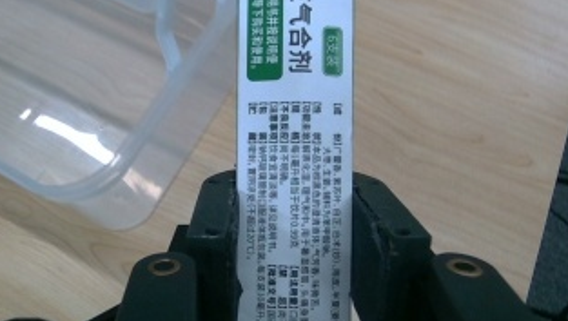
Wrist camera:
**Which one is closer up, the surface at column 187, row 216 or the flat box near column 294, row 142?**
flat box near column 294, row 142

**Judging by depth only, is the surface at column 300, row 169 nearer to the viewer than the surface at column 20, row 37? (yes/no)**
yes

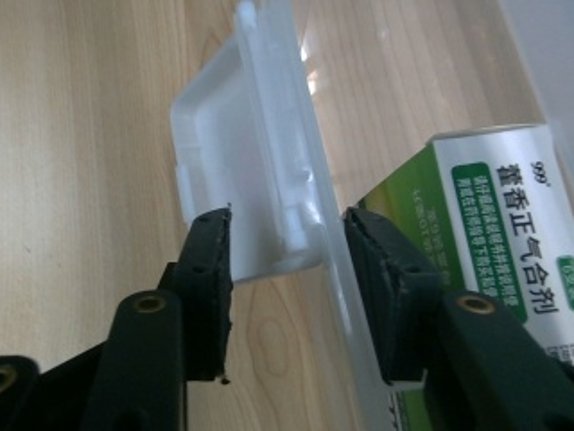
**Which one is closer up, the surface at column 78, row 246 or the green-and-white carton near column 503, row 243?**
green-and-white carton near column 503, row 243

**Judging by depth only, is the surface at column 339, row 124 nearer to the viewer than the surface at column 422, row 302? (yes/no)**
no

